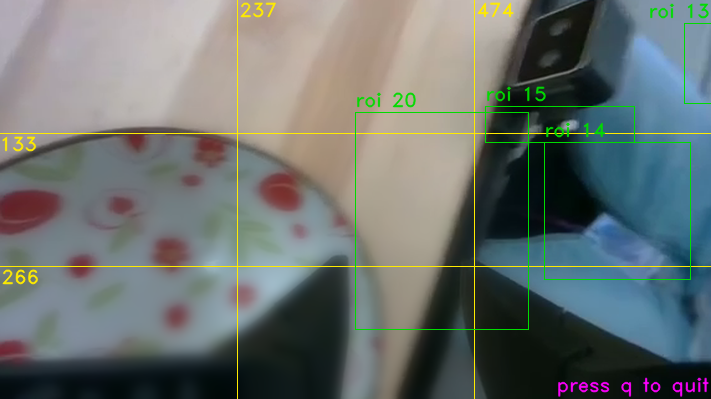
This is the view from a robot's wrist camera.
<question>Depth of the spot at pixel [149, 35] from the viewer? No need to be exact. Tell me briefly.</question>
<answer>16 centimetres.</answer>
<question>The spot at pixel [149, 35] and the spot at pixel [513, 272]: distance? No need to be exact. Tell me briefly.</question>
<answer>About 44 centimetres, straight-line.</answer>
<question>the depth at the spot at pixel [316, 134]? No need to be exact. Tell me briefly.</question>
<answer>18 centimetres or so.</answer>
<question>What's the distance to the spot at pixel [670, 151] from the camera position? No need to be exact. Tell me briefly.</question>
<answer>Depth: 52 centimetres.</answer>
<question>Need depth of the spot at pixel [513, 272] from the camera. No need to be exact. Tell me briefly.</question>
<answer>I'd estimate 48 centimetres.</answer>
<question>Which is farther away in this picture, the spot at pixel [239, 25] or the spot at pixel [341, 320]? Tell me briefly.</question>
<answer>The spot at pixel [239, 25] lies farther out.</answer>
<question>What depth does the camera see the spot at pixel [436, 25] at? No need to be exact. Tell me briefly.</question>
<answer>Depth: 21 centimetres.</answer>
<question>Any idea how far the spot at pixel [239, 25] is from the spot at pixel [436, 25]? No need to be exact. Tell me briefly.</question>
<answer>approx 10 centimetres</answer>
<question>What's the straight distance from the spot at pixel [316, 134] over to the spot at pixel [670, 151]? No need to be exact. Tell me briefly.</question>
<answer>Roughly 56 centimetres in a straight line.</answer>
